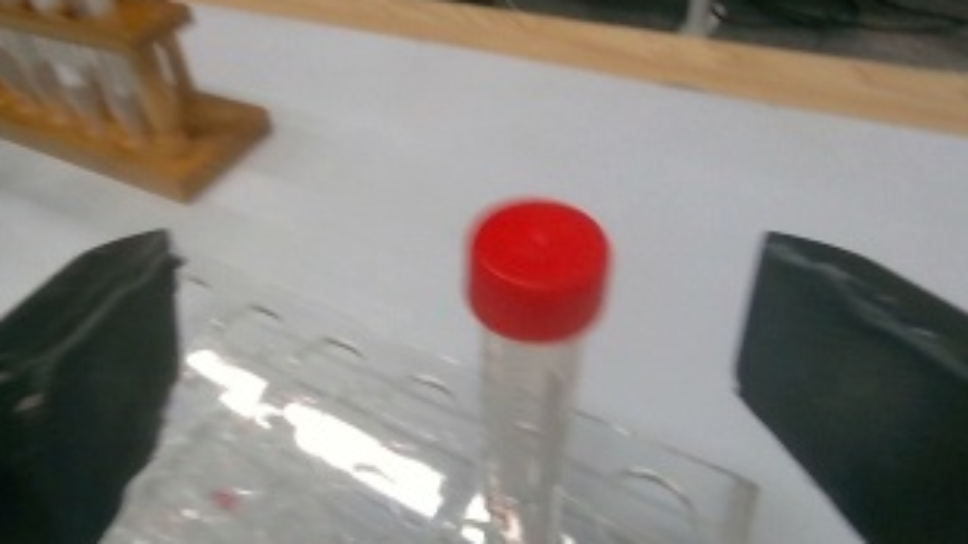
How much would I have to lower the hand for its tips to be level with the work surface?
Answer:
around 0.112 m
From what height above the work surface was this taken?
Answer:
around 0.194 m
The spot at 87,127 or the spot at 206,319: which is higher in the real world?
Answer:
the spot at 206,319
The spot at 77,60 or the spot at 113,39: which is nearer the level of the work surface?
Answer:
the spot at 77,60
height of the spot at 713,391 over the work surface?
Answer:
around 0.000 m
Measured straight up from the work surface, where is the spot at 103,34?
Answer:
around 0.082 m
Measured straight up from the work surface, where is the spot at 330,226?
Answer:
around 0.000 m
